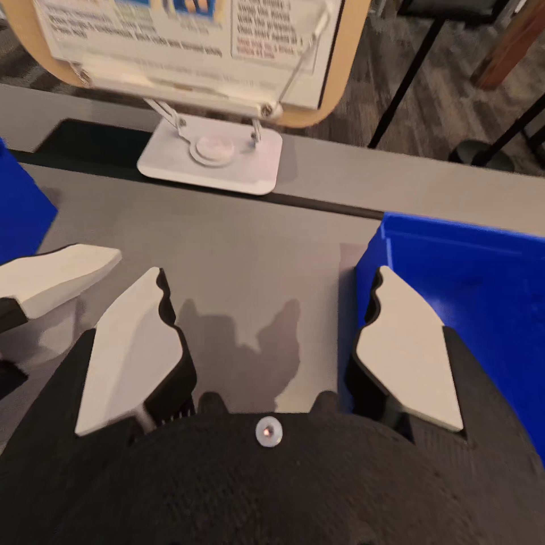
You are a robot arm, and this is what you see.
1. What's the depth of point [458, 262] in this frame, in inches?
12 inches.
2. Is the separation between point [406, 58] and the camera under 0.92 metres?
No.
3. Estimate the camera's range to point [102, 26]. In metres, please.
0.22 metres.
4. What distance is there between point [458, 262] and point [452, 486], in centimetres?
33 centimetres.
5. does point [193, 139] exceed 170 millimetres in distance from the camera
Yes.
